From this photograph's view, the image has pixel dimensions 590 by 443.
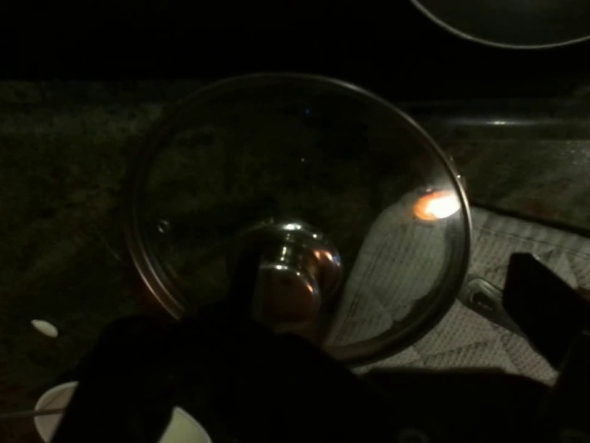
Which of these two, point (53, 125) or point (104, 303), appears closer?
point (53, 125)

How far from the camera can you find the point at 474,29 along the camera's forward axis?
10.35 inches

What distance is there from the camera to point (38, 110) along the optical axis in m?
0.243

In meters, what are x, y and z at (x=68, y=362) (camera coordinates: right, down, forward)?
(-0.176, 0.110, 0.350)

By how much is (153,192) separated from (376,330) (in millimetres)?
152

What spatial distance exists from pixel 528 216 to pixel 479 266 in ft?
0.125

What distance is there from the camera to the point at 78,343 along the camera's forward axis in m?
0.335

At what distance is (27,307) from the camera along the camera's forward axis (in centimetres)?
32.1

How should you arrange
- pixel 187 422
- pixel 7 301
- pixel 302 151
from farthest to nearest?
pixel 7 301 → pixel 187 422 → pixel 302 151

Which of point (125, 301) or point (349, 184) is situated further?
point (125, 301)

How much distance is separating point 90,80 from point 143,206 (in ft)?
0.666

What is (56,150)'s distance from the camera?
24.8 centimetres

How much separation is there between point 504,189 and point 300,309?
0.121 meters

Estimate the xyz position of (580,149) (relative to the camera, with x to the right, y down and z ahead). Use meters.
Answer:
(0.138, -0.035, 0.218)

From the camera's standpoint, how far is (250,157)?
236 mm

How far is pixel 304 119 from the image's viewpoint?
0.220 meters

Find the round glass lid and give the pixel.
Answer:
(293,153)

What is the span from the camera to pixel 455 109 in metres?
0.223
